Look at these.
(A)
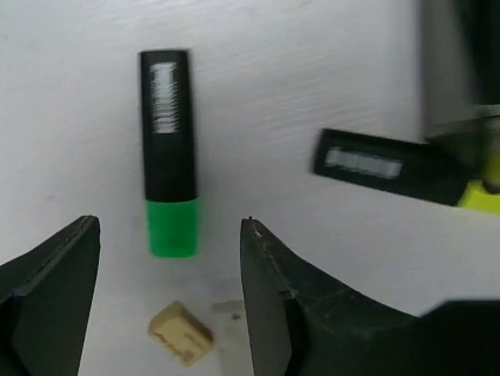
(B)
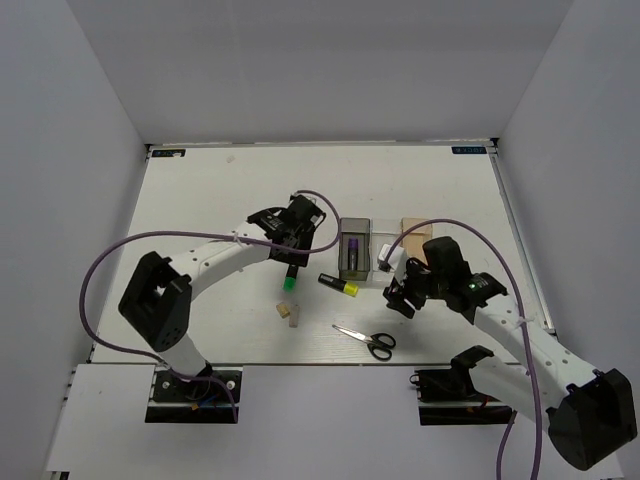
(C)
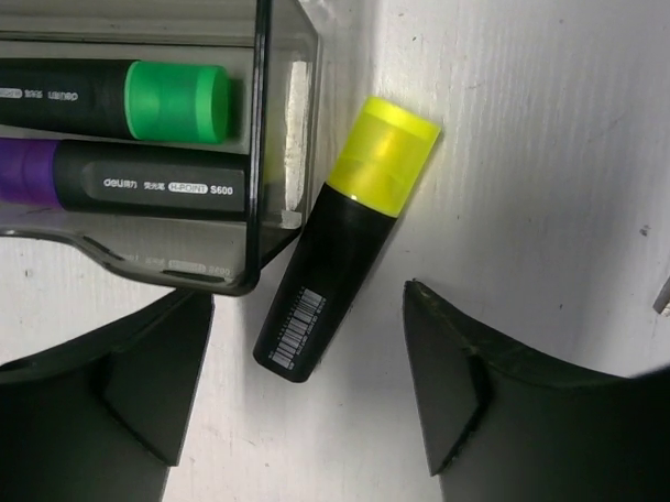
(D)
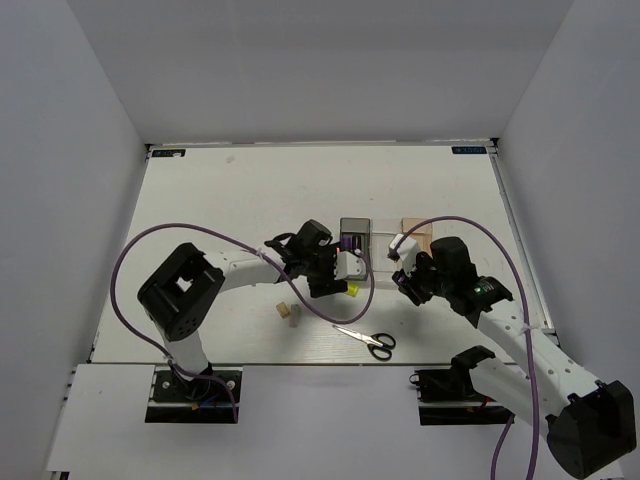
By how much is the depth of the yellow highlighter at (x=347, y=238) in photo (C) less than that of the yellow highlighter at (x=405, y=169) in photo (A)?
7.6 cm.

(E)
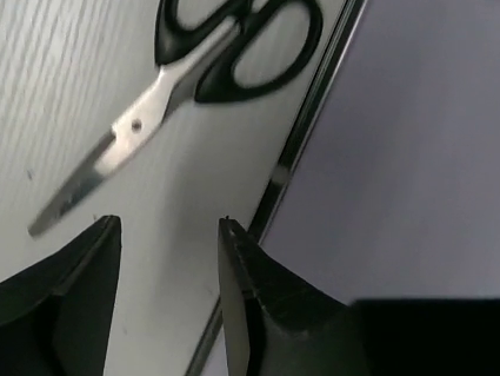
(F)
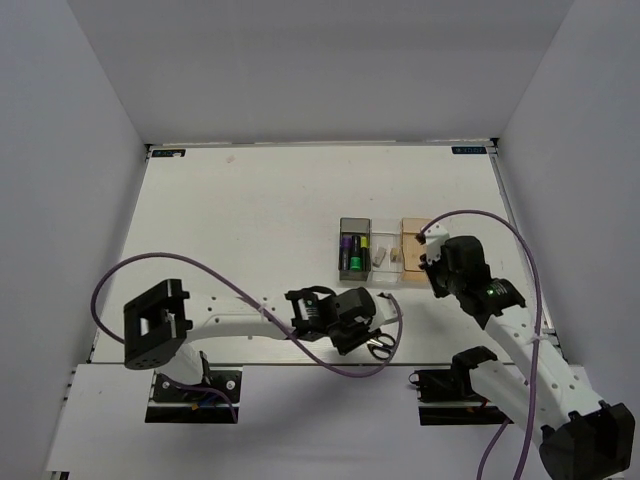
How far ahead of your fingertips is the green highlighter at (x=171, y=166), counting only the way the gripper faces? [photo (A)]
6.5 cm.

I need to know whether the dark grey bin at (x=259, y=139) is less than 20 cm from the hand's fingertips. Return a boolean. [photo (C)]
True

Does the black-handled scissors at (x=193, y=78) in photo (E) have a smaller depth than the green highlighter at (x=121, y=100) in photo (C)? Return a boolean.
False

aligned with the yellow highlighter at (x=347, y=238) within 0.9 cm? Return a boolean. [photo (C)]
False

